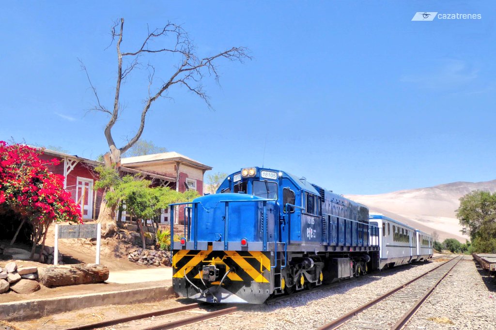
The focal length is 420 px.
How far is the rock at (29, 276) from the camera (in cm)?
851.6
